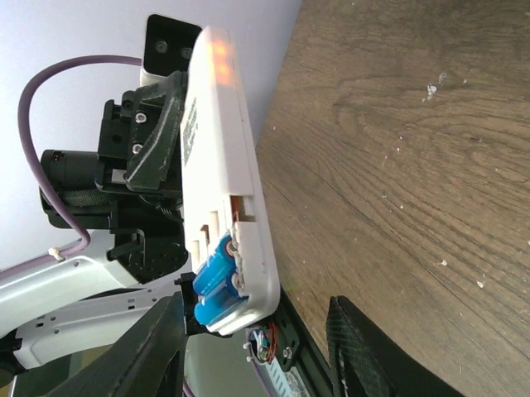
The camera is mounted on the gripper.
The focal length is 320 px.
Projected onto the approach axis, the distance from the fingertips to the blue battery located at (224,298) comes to 0.6 centimetres.
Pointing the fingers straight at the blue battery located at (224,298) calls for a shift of 1.4 centimetres to the left and 0.0 centimetres up.
